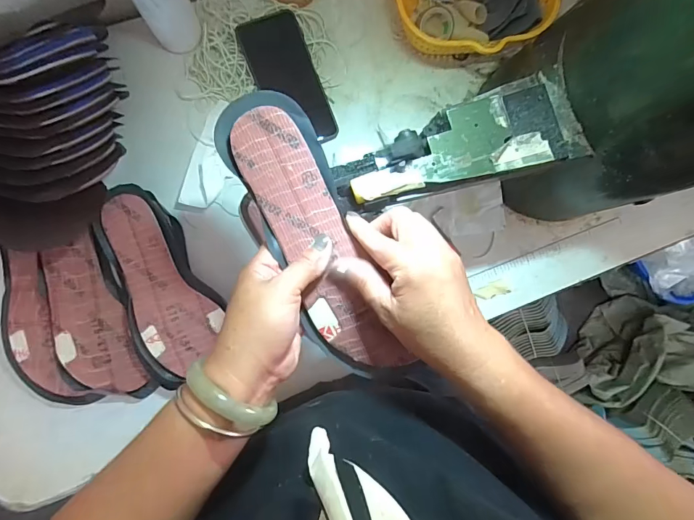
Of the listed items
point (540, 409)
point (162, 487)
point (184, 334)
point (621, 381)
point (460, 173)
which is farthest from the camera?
point (621, 381)

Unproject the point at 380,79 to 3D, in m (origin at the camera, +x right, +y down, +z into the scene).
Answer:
(0.045, -0.244, 0.557)

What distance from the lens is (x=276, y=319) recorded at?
0.927 ft

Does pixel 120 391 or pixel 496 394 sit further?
pixel 120 391

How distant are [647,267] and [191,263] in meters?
1.292

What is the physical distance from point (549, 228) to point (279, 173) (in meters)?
0.414

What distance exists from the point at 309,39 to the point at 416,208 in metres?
0.258

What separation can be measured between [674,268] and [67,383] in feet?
4.794

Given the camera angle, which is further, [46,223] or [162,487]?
[46,223]

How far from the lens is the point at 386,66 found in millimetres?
558

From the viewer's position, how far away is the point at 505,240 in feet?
1.848

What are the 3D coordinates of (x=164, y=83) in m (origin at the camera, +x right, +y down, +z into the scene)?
(-0.231, -0.222, 0.520)

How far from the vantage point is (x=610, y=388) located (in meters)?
1.239

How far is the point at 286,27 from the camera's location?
20.35 inches

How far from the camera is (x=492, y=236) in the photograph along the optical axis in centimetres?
56.1

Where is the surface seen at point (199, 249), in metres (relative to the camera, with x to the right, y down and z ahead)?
(-0.191, -0.014, 0.534)

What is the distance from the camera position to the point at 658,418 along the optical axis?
4.101 feet

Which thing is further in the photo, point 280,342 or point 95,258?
point 95,258

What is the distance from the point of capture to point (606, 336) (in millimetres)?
1332

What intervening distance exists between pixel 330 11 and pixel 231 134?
13.18 inches

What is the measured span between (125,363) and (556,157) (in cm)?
51.5

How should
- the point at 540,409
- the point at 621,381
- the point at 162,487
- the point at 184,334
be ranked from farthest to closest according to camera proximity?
the point at 621,381 → the point at 184,334 → the point at 540,409 → the point at 162,487

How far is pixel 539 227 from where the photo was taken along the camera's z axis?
22.46 inches
